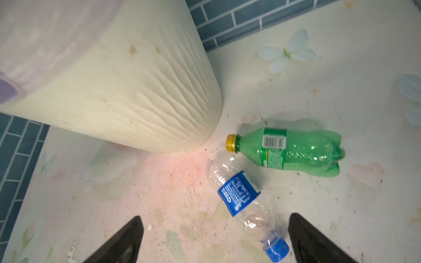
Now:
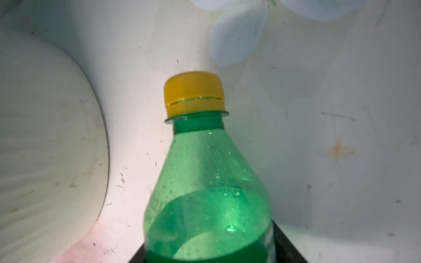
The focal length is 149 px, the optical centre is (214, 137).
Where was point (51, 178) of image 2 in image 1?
[217, 98]
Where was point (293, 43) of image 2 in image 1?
[296, 66]
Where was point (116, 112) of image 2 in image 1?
[228, 91]
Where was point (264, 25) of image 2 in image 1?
[287, 62]
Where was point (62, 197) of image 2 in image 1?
[216, 107]
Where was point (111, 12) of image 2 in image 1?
[230, 62]
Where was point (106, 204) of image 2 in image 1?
[218, 127]
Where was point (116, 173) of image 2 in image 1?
[224, 113]
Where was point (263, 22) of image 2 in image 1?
[287, 62]
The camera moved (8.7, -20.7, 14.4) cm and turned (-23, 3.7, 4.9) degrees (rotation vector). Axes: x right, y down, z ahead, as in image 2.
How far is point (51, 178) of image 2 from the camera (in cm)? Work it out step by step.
Same point in image 1: (217, 98)
Lens distortion: small
With the camera's turn undone = (217, 98) rotated by (23, -3.7, -4.9) degrees = (200, 22)
Parallax in y = 22 - 178 = -156 px
Pixels from centre = 22 - 137 = -115 px
Depth = (focal length * move down - pixels from centre * move ahead) / parallax = (149 * (-20.7) - (-115) * 14.4) / (-156) = (-3084.3 - (-1656)) / (-156) = -1428.3 / (-156) = 9.2 cm
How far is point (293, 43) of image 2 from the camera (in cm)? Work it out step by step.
Same point in image 1: (296, 66)
Lens distortion: small, but non-square pixels can throw off triangulation
Estimated depth ~ 9.0 cm
